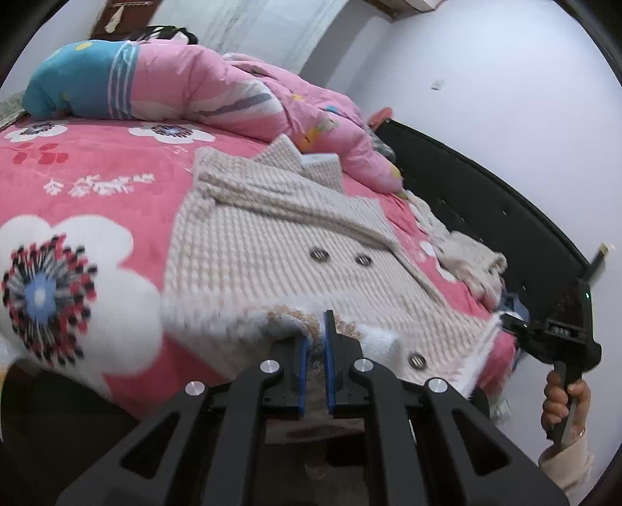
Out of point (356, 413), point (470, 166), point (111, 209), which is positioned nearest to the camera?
point (356, 413)

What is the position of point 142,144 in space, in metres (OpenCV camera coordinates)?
(-0.365, -0.254, 0.377)

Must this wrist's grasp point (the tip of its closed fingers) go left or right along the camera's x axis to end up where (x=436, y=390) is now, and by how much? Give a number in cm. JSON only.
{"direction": "right", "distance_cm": 4.2}

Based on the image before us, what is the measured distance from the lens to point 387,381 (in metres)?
0.07

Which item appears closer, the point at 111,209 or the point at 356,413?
the point at 356,413

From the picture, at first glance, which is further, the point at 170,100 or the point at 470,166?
the point at 470,166

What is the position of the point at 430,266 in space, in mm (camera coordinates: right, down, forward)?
(315, 12, 570)

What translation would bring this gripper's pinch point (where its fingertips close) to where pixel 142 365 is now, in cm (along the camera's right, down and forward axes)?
(-13.0, 4.6, 0.8)

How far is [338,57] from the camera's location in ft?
6.81

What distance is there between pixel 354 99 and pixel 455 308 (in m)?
2.60

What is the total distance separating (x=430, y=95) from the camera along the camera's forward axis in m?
1.20

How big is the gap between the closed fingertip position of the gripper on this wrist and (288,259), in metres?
0.15

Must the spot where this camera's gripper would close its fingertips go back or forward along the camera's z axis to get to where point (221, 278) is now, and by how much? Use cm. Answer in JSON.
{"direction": "forward", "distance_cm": 8.2}

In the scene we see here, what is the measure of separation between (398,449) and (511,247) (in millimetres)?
963

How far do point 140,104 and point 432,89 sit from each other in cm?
171.1

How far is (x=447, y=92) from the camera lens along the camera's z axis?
3.501ft

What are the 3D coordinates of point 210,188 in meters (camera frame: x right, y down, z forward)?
(-0.138, -0.101, 0.298)

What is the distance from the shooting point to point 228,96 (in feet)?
1.90

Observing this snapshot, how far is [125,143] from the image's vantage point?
0.34m

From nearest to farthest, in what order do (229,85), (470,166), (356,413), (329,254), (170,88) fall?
(356,413), (329,254), (170,88), (229,85), (470,166)

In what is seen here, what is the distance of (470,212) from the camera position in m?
0.85

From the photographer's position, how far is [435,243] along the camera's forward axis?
2.227 ft

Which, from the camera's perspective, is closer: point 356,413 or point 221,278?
point 356,413

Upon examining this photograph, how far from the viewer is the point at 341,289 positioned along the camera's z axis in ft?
0.90

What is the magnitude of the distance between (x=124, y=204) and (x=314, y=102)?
2.877 ft

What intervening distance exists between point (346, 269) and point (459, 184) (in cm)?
96.4

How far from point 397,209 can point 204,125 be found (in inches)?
29.98
